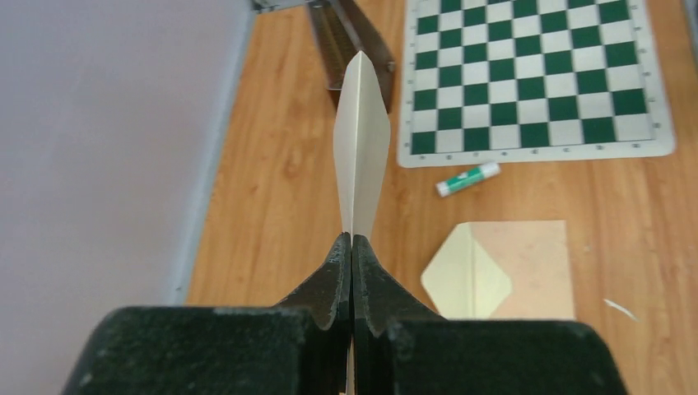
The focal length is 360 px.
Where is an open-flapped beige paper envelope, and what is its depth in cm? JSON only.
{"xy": [510, 267], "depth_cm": 43.1}
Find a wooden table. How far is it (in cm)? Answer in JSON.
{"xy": [272, 206], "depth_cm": 57.6}
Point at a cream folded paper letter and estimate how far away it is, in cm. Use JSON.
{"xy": [361, 148], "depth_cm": 14.2}
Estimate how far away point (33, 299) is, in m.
0.407
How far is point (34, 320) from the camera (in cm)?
40.8
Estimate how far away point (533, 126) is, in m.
0.480
